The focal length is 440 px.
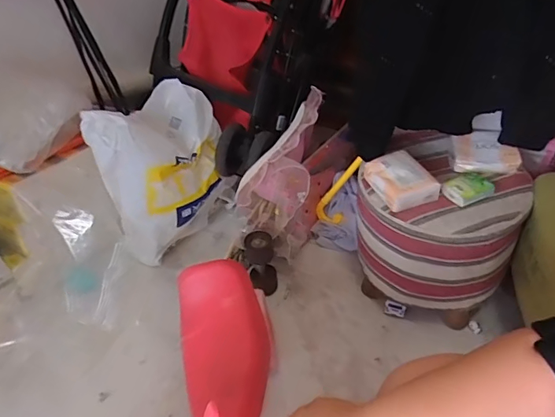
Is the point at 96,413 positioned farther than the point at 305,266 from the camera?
No

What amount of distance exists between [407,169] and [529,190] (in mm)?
215

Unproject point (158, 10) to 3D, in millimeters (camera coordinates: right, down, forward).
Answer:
(-334, -560, 1295)

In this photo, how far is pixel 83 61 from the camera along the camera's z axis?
43.86 inches

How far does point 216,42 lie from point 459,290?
2.731ft

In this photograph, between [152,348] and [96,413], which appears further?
[152,348]

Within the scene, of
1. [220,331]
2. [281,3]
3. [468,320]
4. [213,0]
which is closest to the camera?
[220,331]

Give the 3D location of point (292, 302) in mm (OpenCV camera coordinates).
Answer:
(33, 201, 946)

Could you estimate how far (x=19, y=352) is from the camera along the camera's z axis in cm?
91.5

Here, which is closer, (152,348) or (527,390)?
(527,390)

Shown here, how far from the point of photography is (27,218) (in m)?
0.910

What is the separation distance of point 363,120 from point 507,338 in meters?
1.151

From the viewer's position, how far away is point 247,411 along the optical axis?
531 mm

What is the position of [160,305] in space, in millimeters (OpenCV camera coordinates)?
(-271, 228, 1051)

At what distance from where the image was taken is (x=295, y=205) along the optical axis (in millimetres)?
946

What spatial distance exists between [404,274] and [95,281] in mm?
680

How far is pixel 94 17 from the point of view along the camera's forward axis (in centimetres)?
130.9

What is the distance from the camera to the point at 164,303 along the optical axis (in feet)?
3.456

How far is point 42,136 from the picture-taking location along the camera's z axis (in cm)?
88.5

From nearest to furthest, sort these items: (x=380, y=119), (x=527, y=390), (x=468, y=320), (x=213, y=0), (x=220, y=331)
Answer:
(x=527, y=390) → (x=220, y=331) → (x=468, y=320) → (x=213, y=0) → (x=380, y=119)

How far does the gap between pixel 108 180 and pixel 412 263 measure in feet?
2.038

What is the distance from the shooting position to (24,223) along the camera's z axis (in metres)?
0.943

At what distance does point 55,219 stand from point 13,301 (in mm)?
243
